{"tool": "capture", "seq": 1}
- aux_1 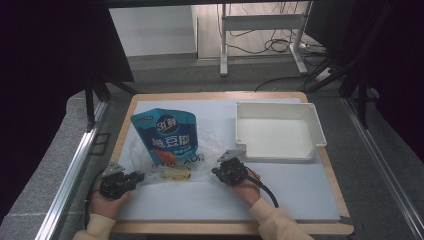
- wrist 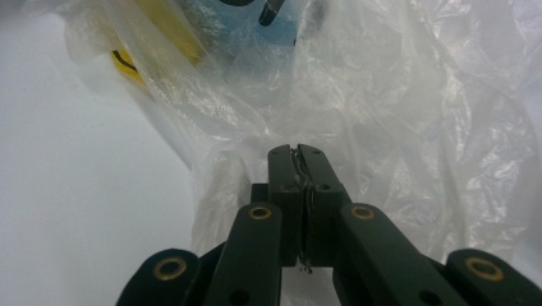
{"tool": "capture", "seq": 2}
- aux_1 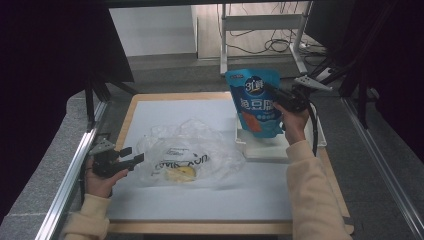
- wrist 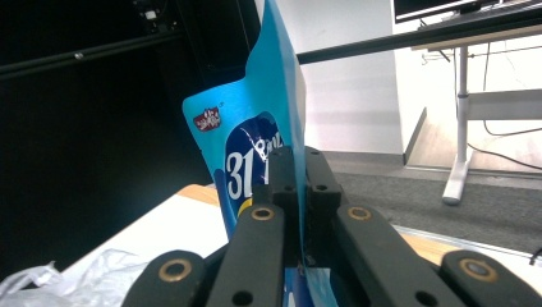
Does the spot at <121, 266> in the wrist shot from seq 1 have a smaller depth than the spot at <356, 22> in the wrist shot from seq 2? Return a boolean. true
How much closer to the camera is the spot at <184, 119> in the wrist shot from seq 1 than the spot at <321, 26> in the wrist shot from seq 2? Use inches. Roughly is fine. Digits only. 55
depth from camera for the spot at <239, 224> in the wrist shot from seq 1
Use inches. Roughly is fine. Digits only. 3
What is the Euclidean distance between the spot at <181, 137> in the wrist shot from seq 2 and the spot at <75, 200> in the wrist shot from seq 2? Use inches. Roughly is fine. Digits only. 22
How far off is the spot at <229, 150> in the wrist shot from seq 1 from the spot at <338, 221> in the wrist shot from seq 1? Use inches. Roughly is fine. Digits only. 2
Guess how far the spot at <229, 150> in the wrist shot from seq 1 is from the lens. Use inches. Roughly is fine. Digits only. 4
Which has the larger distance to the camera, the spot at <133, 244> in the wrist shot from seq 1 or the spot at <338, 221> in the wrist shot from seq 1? spot at <133, 244> in the wrist shot from seq 1
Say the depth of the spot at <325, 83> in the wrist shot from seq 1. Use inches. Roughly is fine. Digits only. 5
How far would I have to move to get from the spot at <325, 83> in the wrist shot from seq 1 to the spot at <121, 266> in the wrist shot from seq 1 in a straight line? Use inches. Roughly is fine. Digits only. 5
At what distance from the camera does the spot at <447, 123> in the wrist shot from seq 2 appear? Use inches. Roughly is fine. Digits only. 75
